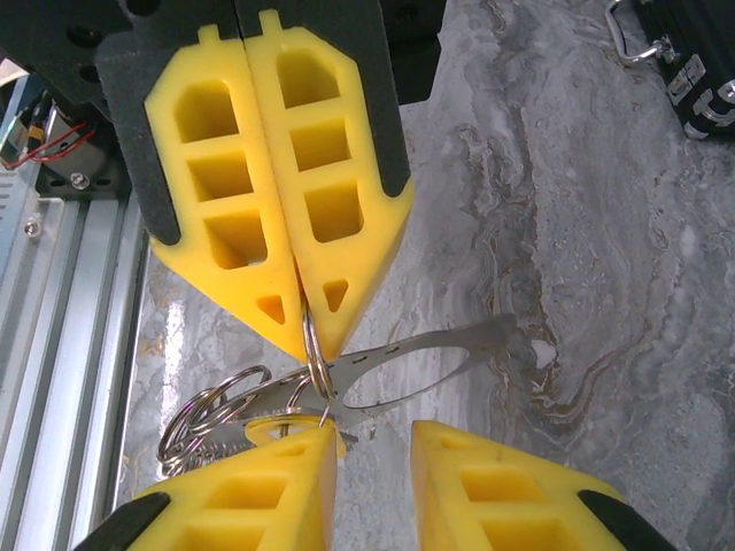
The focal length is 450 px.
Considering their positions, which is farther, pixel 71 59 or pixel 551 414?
pixel 551 414

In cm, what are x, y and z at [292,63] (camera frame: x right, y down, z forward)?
(-1.4, -4.0, 8.3)

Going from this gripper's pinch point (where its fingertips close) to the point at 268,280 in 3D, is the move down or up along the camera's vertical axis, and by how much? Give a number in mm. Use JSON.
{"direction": "up", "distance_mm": 35}

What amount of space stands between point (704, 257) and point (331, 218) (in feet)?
1.34

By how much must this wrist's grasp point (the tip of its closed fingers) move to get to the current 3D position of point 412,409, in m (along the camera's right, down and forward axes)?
(0.029, 0.055, 0.212)

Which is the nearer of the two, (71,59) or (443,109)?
(71,59)

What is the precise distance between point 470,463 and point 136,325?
1.006ft

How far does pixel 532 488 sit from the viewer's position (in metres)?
0.07

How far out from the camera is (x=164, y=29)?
0.08 m

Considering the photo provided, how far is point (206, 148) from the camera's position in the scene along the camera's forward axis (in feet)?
0.27

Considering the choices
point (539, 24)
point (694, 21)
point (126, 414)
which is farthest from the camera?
point (539, 24)

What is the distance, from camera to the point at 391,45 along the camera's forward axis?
123 millimetres

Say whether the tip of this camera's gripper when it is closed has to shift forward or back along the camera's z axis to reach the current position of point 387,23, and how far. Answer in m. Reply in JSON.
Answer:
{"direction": "forward", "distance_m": 0.022}

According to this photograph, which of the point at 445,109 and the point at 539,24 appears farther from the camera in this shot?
the point at 539,24

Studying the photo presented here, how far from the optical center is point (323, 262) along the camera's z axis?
8.6 centimetres

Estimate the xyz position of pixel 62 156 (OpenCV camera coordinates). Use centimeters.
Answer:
(-24.7, -9.6, 35.8)

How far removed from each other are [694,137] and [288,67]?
0.49 m

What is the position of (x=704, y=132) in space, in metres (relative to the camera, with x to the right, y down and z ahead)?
(0.320, -0.137, 0.423)

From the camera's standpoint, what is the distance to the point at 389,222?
0.286 feet

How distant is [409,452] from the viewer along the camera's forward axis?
11.52 inches

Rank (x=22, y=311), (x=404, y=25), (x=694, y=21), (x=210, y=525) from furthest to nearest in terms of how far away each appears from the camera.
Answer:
1. (x=694, y=21)
2. (x=22, y=311)
3. (x=404, y=25)
4. (x=210, y=525)

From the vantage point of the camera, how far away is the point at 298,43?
0.08 metres

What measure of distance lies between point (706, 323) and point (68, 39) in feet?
1.40

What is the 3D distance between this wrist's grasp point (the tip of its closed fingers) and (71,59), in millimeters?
106

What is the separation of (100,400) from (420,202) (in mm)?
279

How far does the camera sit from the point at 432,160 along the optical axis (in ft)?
1.32

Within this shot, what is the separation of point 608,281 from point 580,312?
0.04 meters
